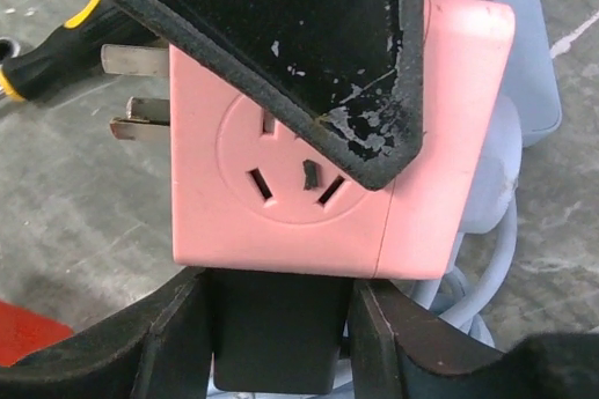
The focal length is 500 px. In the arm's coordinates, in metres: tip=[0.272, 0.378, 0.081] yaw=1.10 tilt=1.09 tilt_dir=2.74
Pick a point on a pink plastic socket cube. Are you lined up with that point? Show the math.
Pink plastic socket cube: at (272, 214)
Where the gripper would land, going straight down: (285, 266)
Offset right in the picture: about 0.005 m (measured in the arm's xy plane; from this camera angle, the point appears left of the landing spot)
Offset up in the picture: about 0.007 m
Picture right, in the arm's axes = (cos(yaw), sin(yaw)) = (cos(1.10), sin(1.10)) = (0.454, 0.891)
Picture up, in the arm's axes = (-sin(yaw), cos(yaw)) = (-0.891, 0.454)
Move = offset right * picture right + offset up * picture up = 0.005 * (0.454, 0.891) + 0.007 * (-0.891, 0.454) = (-0.004, 0.008) m
New position = tip + move = (0.272, 0.378) + (-0.004, 0.008) = (0.268, 0.386) m
Length of the move = sqrt((-0.004)^2 + 0.008^2) = 0.009 m
Lined up (within 0.02 m)? 0.009 < 0.02, so yes
